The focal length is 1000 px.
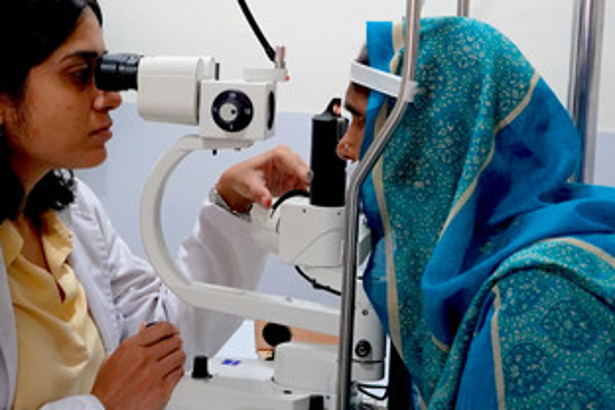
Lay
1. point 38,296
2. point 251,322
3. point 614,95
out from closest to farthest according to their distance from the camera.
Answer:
point 38,296 < point 251,322 < point 614,95

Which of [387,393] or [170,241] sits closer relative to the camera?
[387,393]

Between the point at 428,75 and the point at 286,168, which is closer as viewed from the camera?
the point at 428,75

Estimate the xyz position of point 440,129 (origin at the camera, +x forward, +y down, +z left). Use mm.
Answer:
(1232, -93, -161)

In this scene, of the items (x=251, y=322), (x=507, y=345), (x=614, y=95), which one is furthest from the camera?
(x=614, y=95)

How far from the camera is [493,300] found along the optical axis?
1.15m

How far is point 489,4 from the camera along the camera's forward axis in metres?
2.27

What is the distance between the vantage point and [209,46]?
241cm

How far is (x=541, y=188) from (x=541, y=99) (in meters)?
0.11

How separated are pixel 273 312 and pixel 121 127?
1302 mm

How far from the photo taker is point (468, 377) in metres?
1.14

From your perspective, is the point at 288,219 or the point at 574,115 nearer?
the point at 288,219

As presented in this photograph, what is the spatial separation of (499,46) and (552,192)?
20cm

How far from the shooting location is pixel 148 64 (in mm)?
1171

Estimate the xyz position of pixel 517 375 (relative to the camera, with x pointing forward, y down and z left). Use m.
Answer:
(1.11, 0.18, -0.22)

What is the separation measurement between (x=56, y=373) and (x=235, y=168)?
16.7 inches

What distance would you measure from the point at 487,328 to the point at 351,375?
0.59 ft

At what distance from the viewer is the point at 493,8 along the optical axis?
227cm

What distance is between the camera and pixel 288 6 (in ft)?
7.74

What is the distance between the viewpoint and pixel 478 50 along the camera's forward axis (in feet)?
4.02

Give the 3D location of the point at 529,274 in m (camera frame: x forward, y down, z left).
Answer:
(1.13, 0.08, -0.24)

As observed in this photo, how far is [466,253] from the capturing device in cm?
123

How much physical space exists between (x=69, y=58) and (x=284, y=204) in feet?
1.18
